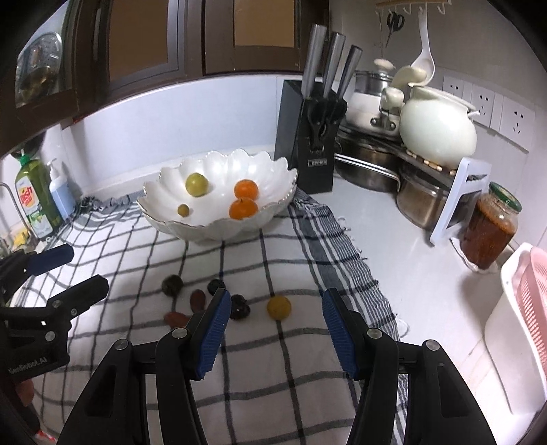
Question: Which one is farther, camera-wise: the spot at pixel (x=213, y=139) or the spot at pixel (x=210, y=326)?
Answer: the spot at pixel (x=213, y=139)

Question: Which one is farther, camera-wise: the spot at pixel (x=344, y=359) or the spot at pixel (x=418, y=134)?
Answer: the spot at pixel (x=418, y=134)

Question: Which one is farther, camera-wise: the spot at pixel (x=192, y=344) or the spot at pixel (x=398, y=233)?
Answer: the spot at pixel (x=398, y=233)

Question: What's the depth to the spot at pixel (x=400, y=303)? Round it.
Answer: 23 centimetres

